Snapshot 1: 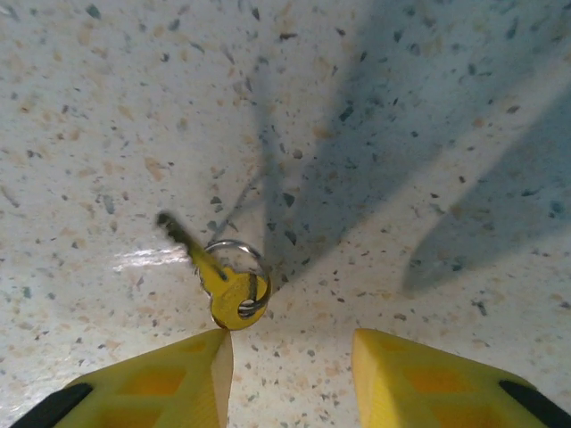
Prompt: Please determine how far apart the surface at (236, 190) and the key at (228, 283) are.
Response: Around 25 mm.

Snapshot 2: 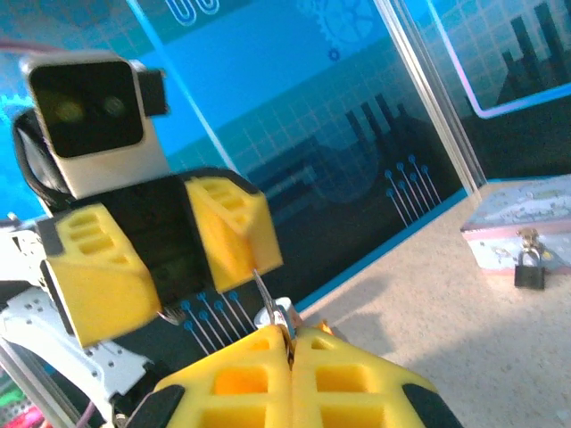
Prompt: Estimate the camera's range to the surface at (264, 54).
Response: Around 743 mm.

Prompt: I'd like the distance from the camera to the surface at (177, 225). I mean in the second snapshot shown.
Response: Around 185 mm.

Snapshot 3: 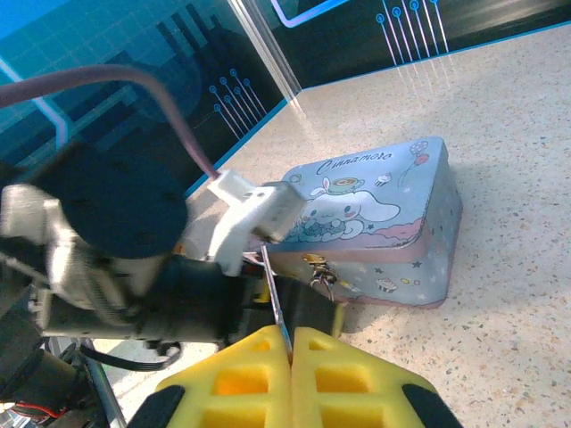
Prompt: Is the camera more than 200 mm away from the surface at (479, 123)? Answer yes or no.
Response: Yes.

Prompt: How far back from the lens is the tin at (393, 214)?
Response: Around 257 mm.

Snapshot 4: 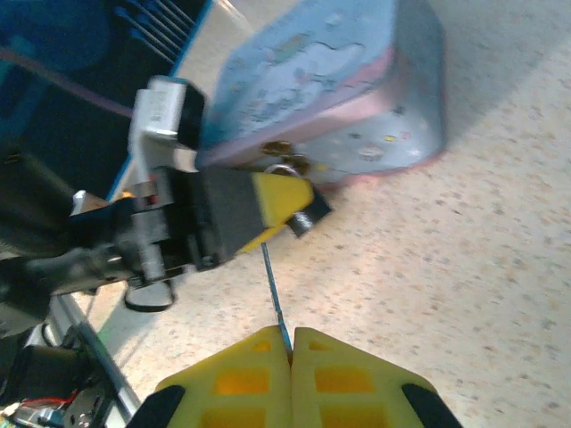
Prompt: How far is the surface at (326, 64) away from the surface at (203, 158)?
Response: Around 110 mm.

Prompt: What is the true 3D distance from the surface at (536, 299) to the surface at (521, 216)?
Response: Around 41 mm.

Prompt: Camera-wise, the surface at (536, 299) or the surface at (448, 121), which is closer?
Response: The surface at (536, 299).

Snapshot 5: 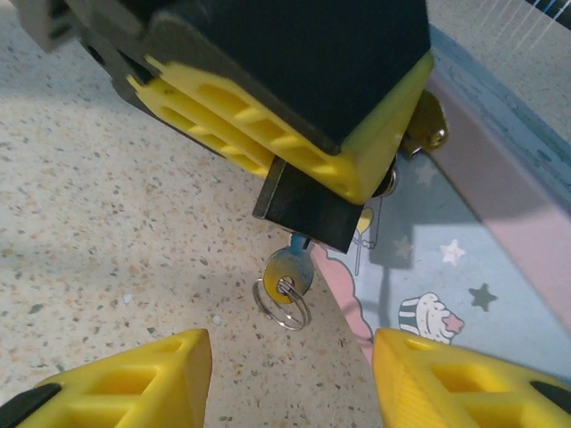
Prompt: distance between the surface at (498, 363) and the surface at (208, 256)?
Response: Around 135 mm.

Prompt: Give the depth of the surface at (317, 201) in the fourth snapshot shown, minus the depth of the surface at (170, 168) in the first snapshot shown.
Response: 147 mm.

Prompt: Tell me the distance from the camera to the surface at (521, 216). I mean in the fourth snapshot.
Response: Around 170 mm.

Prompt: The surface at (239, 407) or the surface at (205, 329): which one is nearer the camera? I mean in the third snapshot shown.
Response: The surface at (239, 407).

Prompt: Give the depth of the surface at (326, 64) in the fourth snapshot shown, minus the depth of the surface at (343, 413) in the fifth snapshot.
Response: 56 mm.

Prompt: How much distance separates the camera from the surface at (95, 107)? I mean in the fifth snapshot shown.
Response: Around 216 mm.

